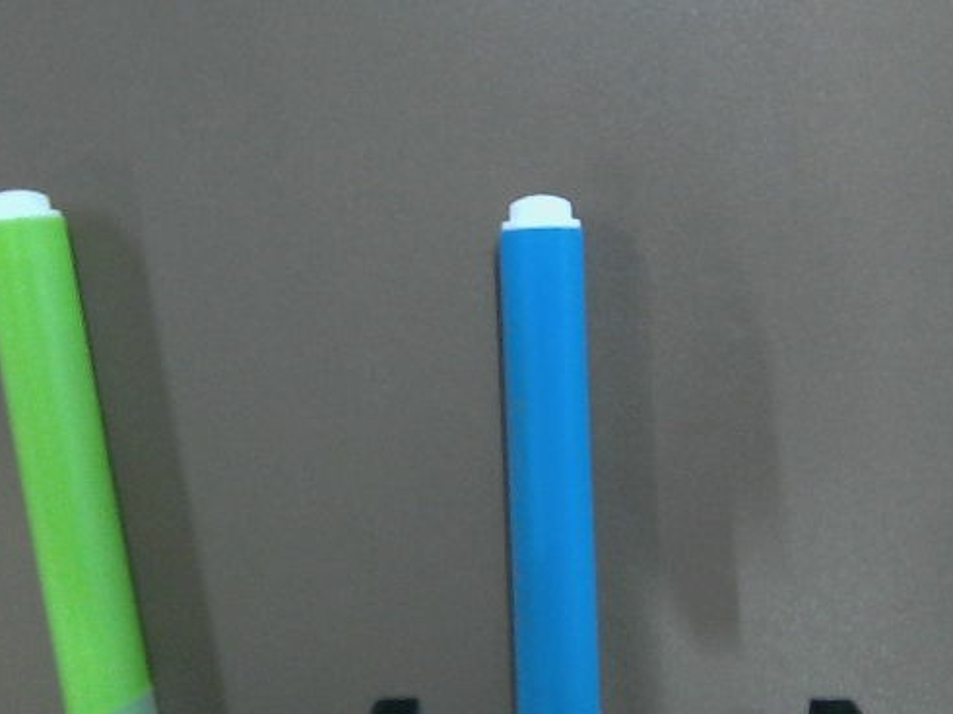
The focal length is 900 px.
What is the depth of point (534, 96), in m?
0.172
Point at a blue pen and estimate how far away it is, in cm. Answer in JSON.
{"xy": [540, 239], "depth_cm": 14.7}
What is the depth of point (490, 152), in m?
0.172
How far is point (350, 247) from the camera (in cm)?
17.1
